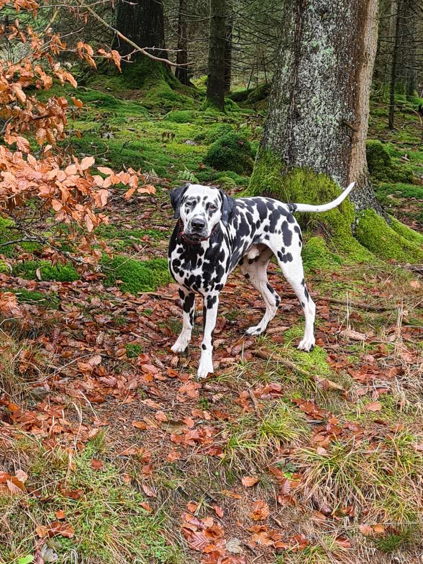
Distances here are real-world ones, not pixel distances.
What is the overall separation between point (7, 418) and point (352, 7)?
20.6 feet

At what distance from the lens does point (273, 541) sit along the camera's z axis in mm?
3980

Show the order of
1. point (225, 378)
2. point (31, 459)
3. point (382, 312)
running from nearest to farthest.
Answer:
point (31, 459) < point (225, 378) < point (382, 312)

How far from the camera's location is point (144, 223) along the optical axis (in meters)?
8.29

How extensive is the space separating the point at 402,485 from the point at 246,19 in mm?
15710

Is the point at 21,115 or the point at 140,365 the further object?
the point at 140,365

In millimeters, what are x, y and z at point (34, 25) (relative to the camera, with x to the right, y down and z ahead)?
(-4707, -6817, 15133)

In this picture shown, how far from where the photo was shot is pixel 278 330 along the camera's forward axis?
6.07 metres

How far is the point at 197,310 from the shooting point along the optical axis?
6484mm

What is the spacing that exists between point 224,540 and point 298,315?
118 inches

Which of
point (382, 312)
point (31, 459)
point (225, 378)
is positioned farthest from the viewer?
point (382, 312)

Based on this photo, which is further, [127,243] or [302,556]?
[127,243]

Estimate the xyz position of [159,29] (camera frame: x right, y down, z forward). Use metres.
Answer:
(-1.44, -7.06, 15.92)

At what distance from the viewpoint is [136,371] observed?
5.19 metres

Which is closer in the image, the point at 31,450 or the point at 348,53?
the point at 31,450

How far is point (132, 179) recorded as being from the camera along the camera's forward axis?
3.83 metres

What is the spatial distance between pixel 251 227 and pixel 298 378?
1550 mm

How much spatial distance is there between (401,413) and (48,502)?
2998mm

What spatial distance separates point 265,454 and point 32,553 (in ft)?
6.05

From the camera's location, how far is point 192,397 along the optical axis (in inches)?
195

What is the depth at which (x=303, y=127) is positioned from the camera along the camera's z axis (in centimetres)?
743

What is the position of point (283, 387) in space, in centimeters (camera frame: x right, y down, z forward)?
(65, 95, 512)

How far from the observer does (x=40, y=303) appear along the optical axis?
5762 mm
